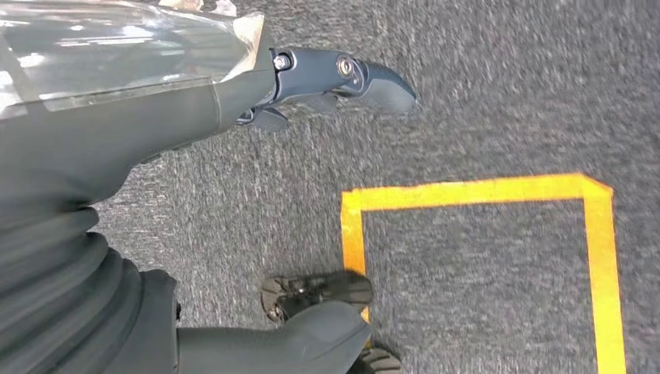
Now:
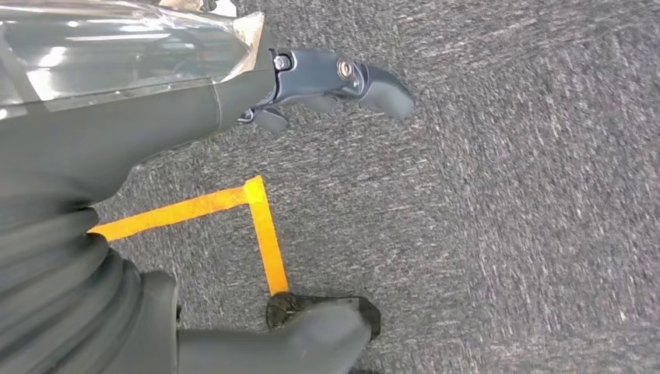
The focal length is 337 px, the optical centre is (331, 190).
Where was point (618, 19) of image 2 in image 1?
out of view
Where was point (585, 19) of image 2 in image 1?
out of view
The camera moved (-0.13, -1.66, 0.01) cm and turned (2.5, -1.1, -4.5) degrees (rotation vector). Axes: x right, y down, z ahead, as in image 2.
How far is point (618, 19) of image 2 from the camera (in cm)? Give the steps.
In image 1: out of view, so can't triangulate
Depth ~ 44.2 cm
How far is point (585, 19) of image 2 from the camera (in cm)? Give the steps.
In image 1: out of view, so can't triangulate
Depth ~ 44.8 cm
